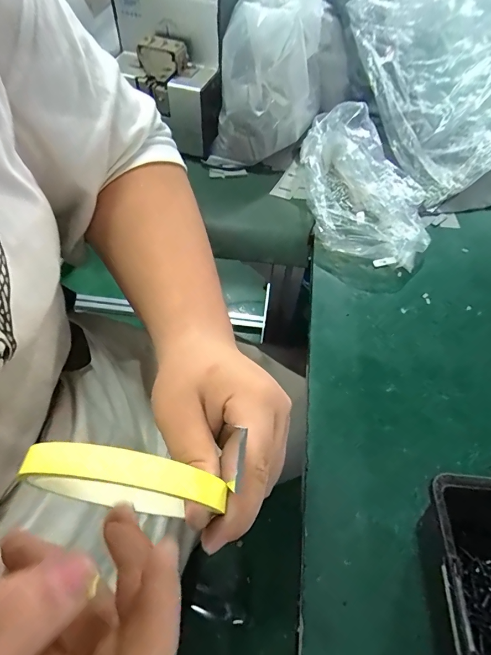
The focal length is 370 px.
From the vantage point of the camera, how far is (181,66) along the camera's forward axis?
404 millimetres

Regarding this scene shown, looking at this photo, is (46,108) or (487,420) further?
(487,420)

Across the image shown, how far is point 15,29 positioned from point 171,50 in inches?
9.64

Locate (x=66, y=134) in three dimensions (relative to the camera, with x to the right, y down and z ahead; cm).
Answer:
(-11.9, -12.8, 24.5)

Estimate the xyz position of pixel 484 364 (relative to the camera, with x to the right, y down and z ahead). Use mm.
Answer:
(196, 31, 303)

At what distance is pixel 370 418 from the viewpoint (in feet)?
0.92

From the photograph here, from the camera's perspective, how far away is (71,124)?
24.4cm

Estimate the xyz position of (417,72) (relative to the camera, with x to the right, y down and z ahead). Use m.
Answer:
(0.233, -0.346, 0.500)

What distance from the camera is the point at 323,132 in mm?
412

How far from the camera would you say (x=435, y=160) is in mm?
471

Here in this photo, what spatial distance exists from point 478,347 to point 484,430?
0.239 ft

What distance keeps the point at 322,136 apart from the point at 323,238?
12.5cm

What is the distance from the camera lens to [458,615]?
161mm

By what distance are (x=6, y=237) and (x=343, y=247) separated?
11.27 inches

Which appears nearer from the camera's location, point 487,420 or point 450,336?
point 487,420

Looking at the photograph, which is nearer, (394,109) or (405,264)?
(405,264)

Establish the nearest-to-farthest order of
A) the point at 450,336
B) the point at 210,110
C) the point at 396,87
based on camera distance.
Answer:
the point at 450,336
the point at 210,110
the point at 396,87

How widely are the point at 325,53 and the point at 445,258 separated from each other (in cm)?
33.6

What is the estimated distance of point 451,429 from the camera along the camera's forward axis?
0.902ft

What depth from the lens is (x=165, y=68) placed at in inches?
15.71

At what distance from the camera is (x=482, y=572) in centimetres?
21.6

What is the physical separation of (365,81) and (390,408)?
0.42 m

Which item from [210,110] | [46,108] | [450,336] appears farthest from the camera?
[210,110]
